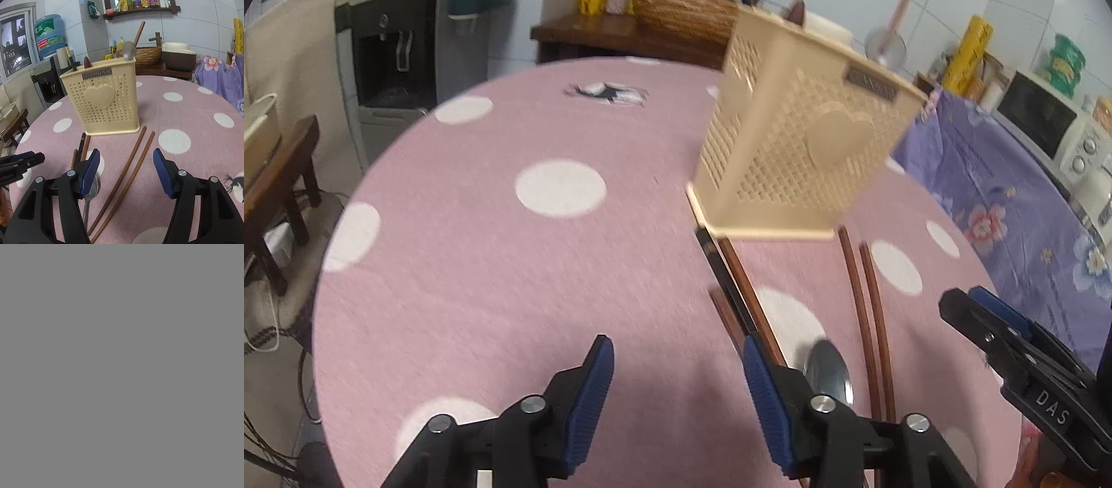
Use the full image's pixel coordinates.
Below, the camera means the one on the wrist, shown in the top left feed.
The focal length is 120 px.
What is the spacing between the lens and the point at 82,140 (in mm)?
257

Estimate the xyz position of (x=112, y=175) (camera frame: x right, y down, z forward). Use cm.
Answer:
(-1.7, 9.2, 18.5)

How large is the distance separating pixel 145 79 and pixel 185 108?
290mm

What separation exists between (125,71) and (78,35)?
0.935 m

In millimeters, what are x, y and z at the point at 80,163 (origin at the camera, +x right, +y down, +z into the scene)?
(-35, 35, 88)

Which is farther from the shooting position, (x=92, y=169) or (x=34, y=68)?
(x=34, y=68)

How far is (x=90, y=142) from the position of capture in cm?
25.7

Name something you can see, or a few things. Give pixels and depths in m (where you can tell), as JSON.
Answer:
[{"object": "holder", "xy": [106, 101], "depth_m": 0.212}, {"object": "spoon", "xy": [92, 189]}]

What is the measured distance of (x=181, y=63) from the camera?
56.8 centimetres

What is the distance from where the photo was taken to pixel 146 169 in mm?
184

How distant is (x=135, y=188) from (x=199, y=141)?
0.164 metres

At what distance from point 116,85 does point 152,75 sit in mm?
449

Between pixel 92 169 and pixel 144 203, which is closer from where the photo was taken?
pixel 92 169

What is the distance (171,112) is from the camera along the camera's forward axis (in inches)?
11.67

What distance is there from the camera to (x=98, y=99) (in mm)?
209

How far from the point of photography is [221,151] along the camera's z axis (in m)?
0.166

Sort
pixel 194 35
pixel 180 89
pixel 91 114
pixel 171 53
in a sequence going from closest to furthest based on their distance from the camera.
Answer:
pixel 91 114
pixel 180 89
pixel 171 53
pixel 194 35

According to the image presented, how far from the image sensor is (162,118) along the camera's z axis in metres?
0.283
